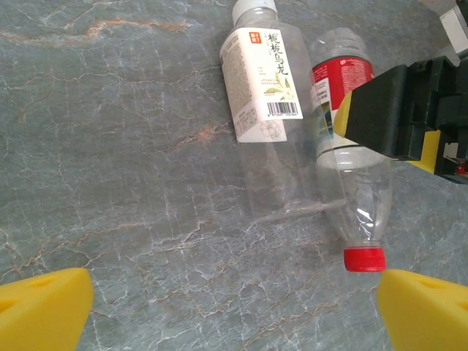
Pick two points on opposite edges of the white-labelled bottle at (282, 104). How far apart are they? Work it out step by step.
Actual size ≈ 7.4 cm
Endpoints: (232, 115), (316, 98)
Size in the image = √((316 - 232)² + (115 - 98)²) = 86 px
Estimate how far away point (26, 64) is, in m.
0.187
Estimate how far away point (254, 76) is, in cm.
21.9
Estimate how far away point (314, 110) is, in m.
0.247
